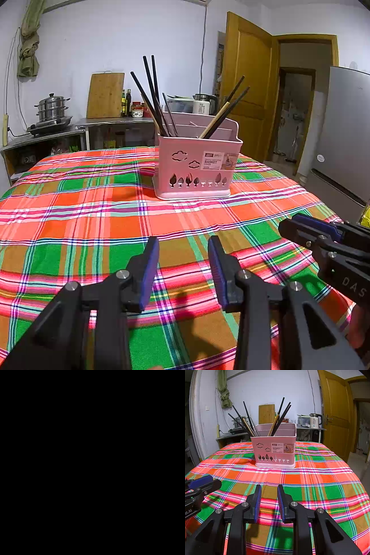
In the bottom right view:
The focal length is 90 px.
Operator: how far away is the kettle located at column 315, row 421 from the camera in this shot
Use centimetres.
Robot: I'd estimate 114.1 centimetres.
Operator: how far away is the surface at column 226, row 484 from the camera in this shot
Use centimetres.
Robot: I'd estimate 22.4 centimetres.
Operator: how far away is the surface at column 254, row 395 from the camera in this shot
Use centimetres.
Robot: I'd estimate 130.1 centimetres.
Operator: how far away is the surface at column 333, row 462 from the camera in this shot
Use centimetres.
Robot: I'd estimate 30.5 centimetres.
Operator: how far away is the surface at column 321, row 509 from the camera in this shot
Use centimetres.
Robot: I'd estimate 6.8 centimetres.
Operator: how far away is the surface at column 213, row 440 from the camera in this shot
Use centimetres.
Robot: I'd estimate 114.4 centimetres.
Operator: how far the surface at column 307, row 476 from the kettle located at column 315, row 421
Use centimetres.
Robot: Close to 122.2 centimetres.
Operator: Quick one: depth of the surface at column 252, row 403? Use centimetres.
Robot: Around 138.0 centimetres.
